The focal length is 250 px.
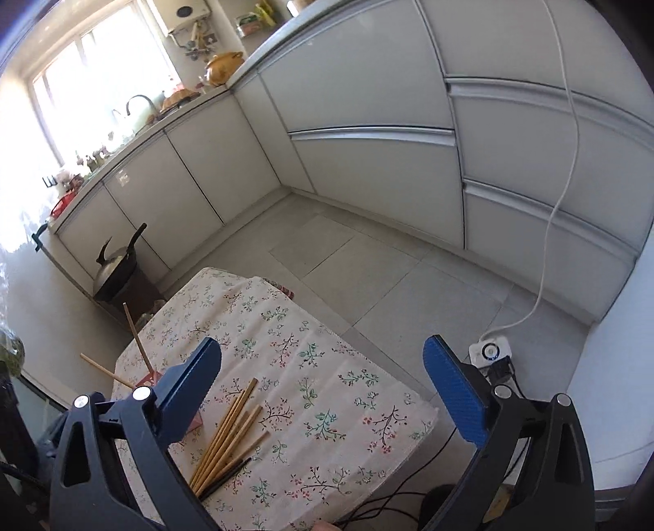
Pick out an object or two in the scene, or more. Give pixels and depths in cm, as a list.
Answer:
- basket (148, 380): 31.6 cm

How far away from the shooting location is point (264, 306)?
467 millimetres

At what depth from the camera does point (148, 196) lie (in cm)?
100.5

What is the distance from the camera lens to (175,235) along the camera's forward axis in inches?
46.52

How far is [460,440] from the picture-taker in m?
0.371

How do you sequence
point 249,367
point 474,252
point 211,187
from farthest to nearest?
point 211,187
point 474,252
point 249,367

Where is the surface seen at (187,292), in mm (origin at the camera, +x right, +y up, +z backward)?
(-367, -59, -612)

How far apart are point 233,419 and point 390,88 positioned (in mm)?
689

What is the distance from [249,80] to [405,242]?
925 mm

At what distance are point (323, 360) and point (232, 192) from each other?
3.896 feet

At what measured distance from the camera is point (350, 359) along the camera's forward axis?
0.335 meters

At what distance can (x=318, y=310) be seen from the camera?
0.774m

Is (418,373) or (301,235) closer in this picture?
(418,373)

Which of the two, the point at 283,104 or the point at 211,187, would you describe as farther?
the point at 211,187

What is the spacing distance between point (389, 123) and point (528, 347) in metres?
0.627

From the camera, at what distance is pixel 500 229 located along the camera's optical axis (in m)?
0.450

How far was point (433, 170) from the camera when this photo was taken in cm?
51.0

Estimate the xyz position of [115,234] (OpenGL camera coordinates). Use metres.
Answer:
(-1.061, 0.185, -0.960)
